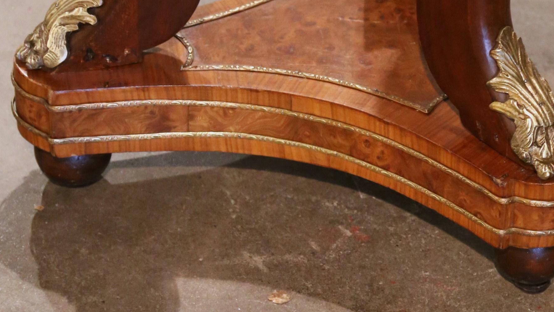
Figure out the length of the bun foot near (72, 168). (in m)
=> 0.06 m.
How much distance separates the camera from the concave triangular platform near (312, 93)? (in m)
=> 1.51 m.
